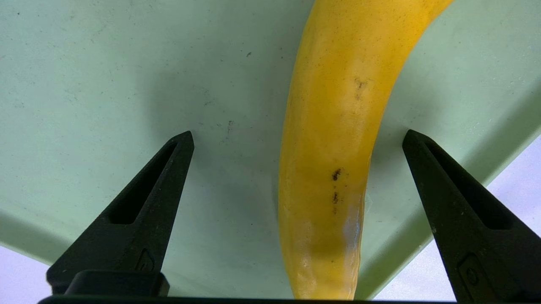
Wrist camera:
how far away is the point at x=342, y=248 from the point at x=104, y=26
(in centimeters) Best guess: 13.0cm.
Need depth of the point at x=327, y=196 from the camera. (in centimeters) Roughly 9.2cm from the viewpoint.
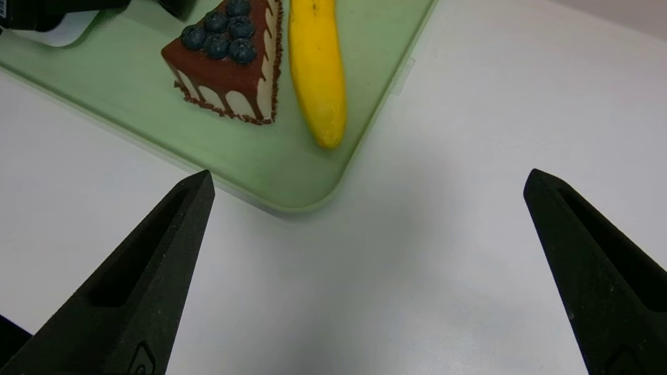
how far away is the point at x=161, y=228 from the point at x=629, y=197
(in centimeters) Best guess: 27.8cm.
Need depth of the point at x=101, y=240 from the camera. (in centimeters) Roughly 27.0cm from the viewpoint.
